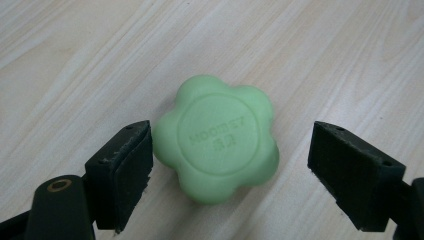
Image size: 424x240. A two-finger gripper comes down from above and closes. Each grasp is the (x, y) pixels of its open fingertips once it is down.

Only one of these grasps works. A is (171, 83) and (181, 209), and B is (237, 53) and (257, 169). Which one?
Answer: A

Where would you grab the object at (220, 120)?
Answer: [[154, 107], [281, 178]]

